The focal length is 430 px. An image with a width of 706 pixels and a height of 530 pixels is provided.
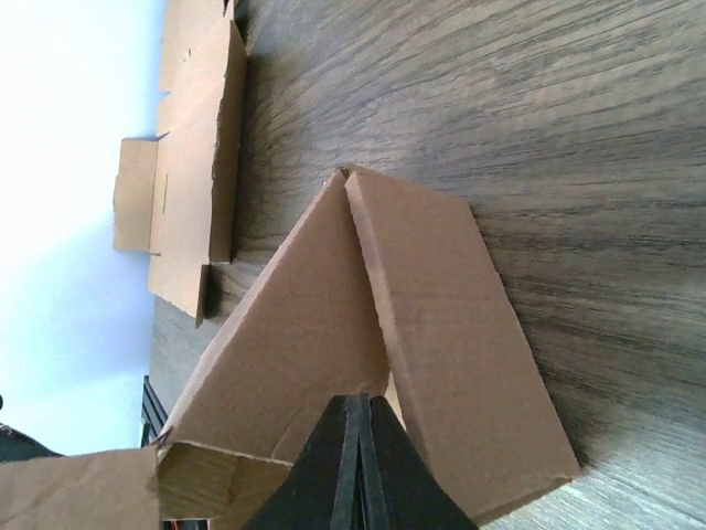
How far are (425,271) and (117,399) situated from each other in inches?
29.42

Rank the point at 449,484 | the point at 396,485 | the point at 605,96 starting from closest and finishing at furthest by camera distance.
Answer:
the point at 396,485 < the point at 449,484 < the point at 605,96

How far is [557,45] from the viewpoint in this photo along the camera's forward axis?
0.423ft

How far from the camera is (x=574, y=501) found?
0.12 meters

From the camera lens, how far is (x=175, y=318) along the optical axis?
544mm

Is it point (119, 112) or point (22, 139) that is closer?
point (22, 139)

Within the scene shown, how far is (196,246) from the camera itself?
462 mm

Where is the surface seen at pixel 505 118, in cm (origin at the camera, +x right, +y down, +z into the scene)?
(5.2, -4.9, 14.3)

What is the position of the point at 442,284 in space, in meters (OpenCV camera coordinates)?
(0.026, 0.006, 0.123)

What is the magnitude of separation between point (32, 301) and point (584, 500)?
0.75 m

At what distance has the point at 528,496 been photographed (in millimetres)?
100

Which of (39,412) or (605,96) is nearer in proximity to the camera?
(605,96)

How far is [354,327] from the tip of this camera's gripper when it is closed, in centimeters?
2.9

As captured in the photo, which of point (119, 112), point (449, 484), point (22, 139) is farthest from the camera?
point (119, 112)

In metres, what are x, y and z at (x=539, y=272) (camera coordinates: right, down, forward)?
(0.057, 0.002, 0.130)

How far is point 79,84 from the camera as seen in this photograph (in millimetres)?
646

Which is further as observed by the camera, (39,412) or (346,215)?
(39,412)

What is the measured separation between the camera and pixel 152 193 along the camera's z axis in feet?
2.27

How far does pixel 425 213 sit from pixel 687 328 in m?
0.07

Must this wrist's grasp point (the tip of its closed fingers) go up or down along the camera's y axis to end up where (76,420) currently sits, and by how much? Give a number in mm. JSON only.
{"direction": "down", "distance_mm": 212}

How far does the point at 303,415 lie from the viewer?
105mm

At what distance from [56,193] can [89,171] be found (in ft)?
0.19

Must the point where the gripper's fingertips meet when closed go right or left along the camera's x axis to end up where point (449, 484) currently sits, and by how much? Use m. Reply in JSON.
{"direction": "right", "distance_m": 0.019}

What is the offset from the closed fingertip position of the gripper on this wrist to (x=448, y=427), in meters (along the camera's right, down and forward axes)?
(0.020, 0.002, 0.002)

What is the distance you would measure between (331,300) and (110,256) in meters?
0.69

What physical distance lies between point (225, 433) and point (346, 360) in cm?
3.5

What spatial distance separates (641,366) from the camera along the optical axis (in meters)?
0.10
